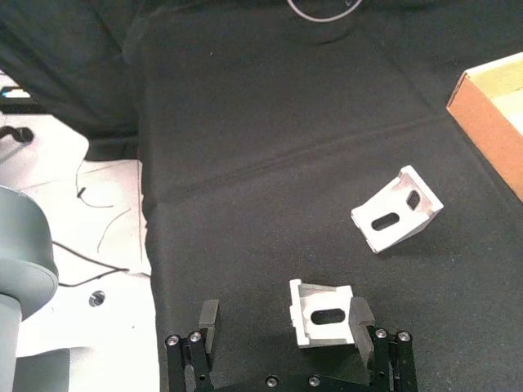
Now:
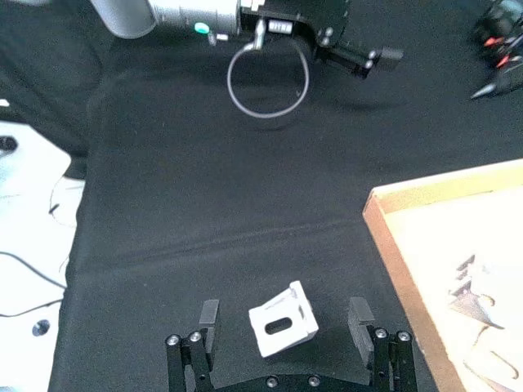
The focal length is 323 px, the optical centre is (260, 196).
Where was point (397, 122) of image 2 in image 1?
[463, 15]
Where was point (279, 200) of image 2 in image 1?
[353, 107]
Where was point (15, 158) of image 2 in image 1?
[35, 148]
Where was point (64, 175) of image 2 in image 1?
[85, 158]
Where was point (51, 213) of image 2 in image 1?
[79, 197]
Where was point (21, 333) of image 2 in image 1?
[80, 305]
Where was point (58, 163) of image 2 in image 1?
[77, 148]
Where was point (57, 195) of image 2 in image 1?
[81, 179]
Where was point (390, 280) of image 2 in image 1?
[492, 167]
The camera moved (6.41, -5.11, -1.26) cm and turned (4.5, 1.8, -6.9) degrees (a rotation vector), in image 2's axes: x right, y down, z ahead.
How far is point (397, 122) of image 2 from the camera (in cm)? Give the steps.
Match in image 1: (463, 15)
Lens distortion: small
Without the rotation = (463, 15) rotated by (-4.5, -1.8, 6.9) degrees = (460, 73)
Shift in x = 460 − 397 = 63 px
Pixels from centre = 460 − 260 = 200 px
Depth = (focal length × move right − pixels from centre × move ahead) / shift = (323 × 6.41 − 200 × (-1.26)) / 63 = (2070.43 − (-252)) / 63 = 2322.43 / 63 = 36.9 cm
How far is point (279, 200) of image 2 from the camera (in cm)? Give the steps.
Match in image 1: (353, 107)
Lens distortion: small
Without the rotation = (353, 107) rotated by (-4.5, -1.8, 6.9) degrees = (349, 145)
Shift in x = 349 − 279 = 70 px
Pixels from centre = 349 − 260 = 89 px
Depth = (focal length × move right − pixels from centre × move ahead) / shift = (323 × 6.41 − 89 × (-1.26)) / 70 = (2070.43 − (-112.14)) / 70 = 2182.57 / 70 = 31.2 cm
